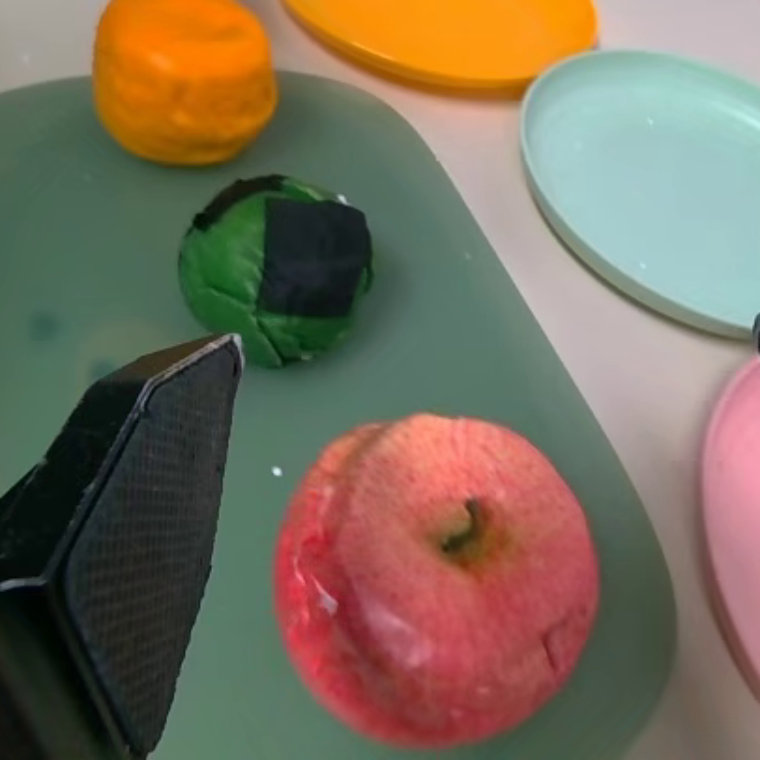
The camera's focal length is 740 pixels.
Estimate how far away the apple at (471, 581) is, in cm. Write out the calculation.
True size ≈ 7.6 cm
Edge pixels: (276, 581), (598, 581)
Size in the image = 598 − 276 = 322 px
Distance = focal length × true size ÷ size in the image = 740 × 7.6 ÷ 322 = 17.5 cm
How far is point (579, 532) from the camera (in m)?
0.177
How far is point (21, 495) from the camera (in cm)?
6.3
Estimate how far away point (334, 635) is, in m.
0.156
